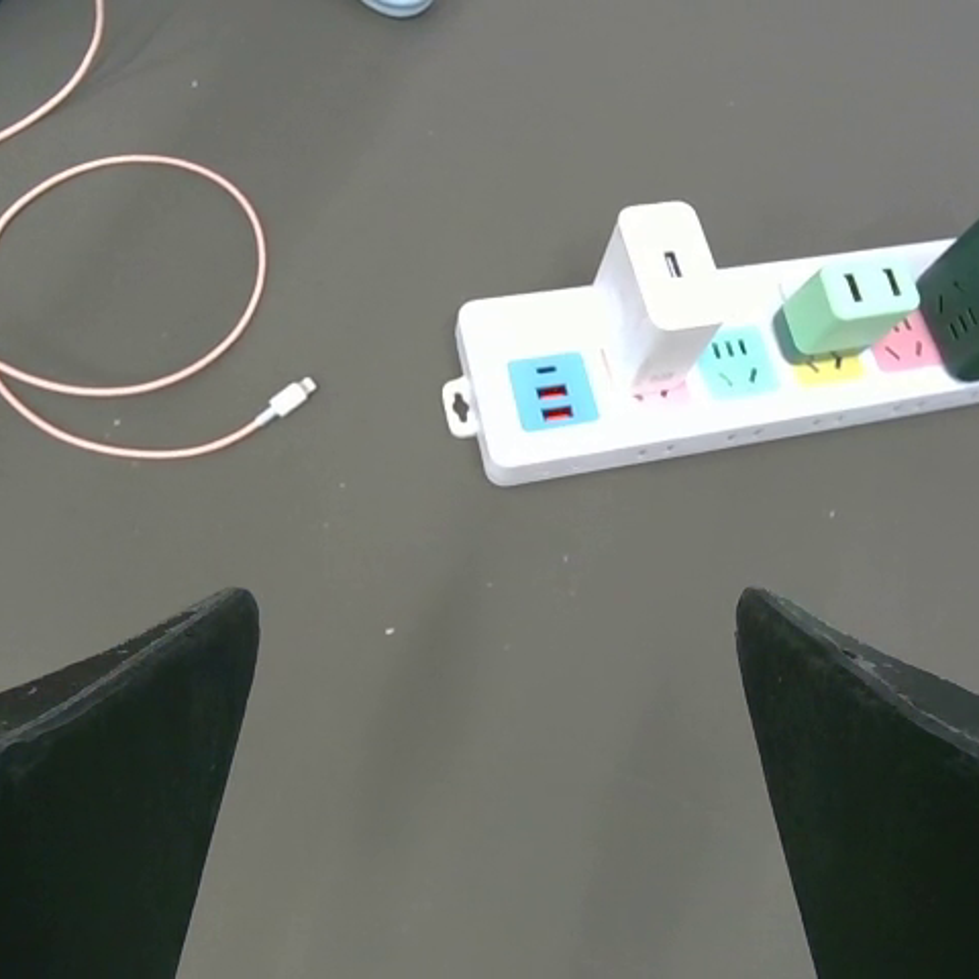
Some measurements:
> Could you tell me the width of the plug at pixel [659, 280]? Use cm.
4.1 cm
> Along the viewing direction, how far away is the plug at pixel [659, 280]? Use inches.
11.7 in
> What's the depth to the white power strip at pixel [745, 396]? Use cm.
34.8 cm
